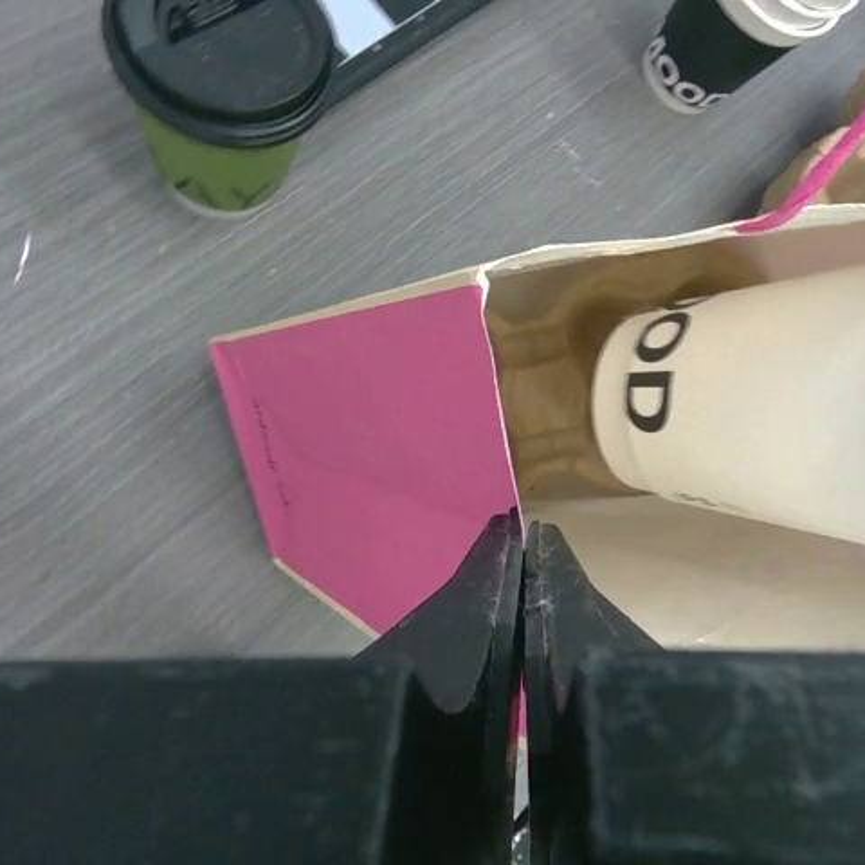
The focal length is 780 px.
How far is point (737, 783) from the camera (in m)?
0.030
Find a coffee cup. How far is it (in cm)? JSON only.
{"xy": [222, 63], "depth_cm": 30.4}
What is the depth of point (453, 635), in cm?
8.7
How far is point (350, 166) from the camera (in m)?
0.441
